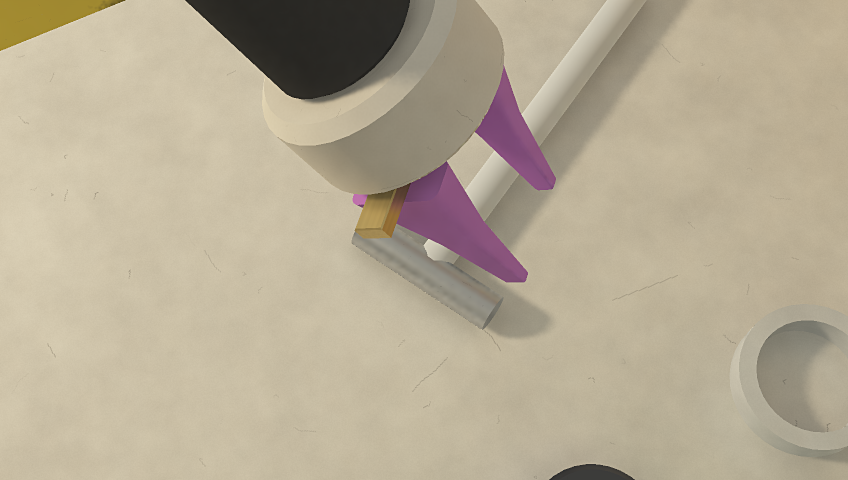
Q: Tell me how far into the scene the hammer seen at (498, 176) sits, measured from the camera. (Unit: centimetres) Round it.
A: 79
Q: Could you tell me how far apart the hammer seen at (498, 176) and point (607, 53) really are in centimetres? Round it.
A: 14
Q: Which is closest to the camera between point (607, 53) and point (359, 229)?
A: point (359, 229)
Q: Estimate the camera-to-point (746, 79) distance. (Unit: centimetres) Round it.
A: 85
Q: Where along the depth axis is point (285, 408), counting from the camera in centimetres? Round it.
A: 75
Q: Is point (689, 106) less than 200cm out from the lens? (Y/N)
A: Y
